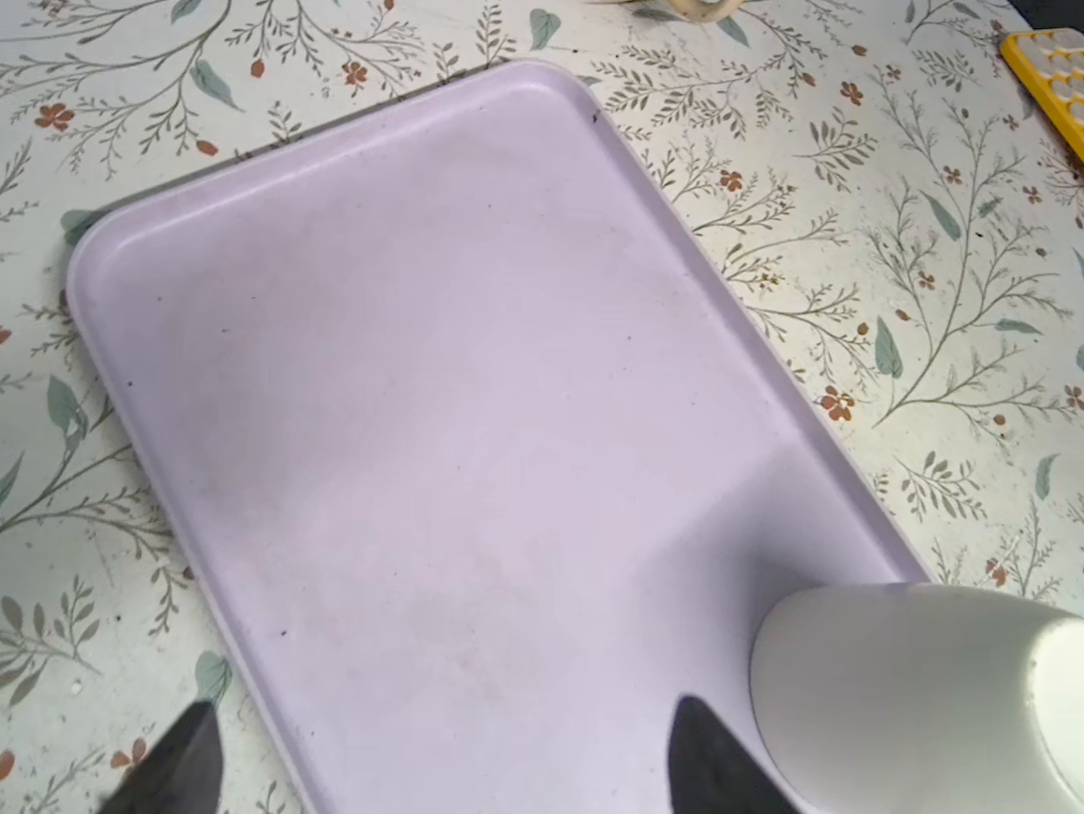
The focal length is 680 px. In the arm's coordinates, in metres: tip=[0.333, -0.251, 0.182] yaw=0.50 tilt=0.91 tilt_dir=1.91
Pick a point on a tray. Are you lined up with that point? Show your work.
Tray: pixel (499, 471)
Spot straight below the gripper: (343, 706)
Error right in the picture ~ 0.061 m
Error up in the picture ~ 0.083 m
Picture right, in the arm's axes = (cos(yaw), sin(yaw)) = (cos(0.50), sin(0.50)) = (0.878, 0.479)
Picture up, in the arm's axes = (-sin(yaw), cos(yaw)) = (-0.479, 0.878)
Move = error right * picture right + error up * picture up = 0.061 * (0.878, 0.479) + 0.083 * (-0.479, 0.878) = (0.014, 0.102) m
New position = tip + move = (0.333, -0.251) + (0.014, 0.102) = (0.347, -0.149) m
Length of the move = sqrt(0.014**2 + 0.102**2) = 0.103 m
Lined up (within 0.02 m)? 0.103 >= 0.02, so no
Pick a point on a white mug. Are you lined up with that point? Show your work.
White mug: pixel (958, 717)
Spot straight below the gripper: (343, 706)
Error right in the picture ~ 0.178 m
Error up in the picture ~ -0.003 m
Picture right, in the arm's axes = (cos(yaw), sin(yaw)) = (cos(0.50), sin(0.50)) = (0.878, 0.479)
Picture up, in the arm's axes = (-sin(yaw), cos(yaw)) = (-0.479, 0.878)
Move = error right * picture right + error up * picture up = 0.178 * (0.878, 0.479) + (-0.003) * (-0.479, 0.878) = (0.158, 0.083) m
New position = tip + move = (0.333, -0.251) + (0.158, 0.083) = (0.491, -0.168) m
Length of the move = sqrt(0.158**2 + 0.083**2) = 0.178 m
Lined up (within 0.02 m)? 0.178 >= 0.02, so no
